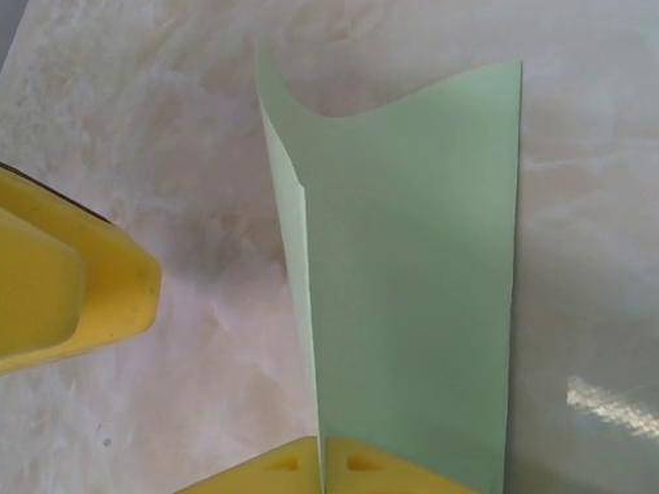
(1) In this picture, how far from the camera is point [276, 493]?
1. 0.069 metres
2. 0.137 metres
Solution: 1
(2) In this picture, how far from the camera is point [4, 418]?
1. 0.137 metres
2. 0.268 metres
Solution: 2
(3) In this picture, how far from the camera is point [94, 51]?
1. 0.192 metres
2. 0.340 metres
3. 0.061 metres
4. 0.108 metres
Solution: 2
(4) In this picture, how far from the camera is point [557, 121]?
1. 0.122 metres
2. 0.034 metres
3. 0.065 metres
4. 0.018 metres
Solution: 1
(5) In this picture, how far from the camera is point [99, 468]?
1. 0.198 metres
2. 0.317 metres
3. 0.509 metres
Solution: 1
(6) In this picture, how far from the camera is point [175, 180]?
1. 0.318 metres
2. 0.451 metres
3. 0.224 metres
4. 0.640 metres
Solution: 3
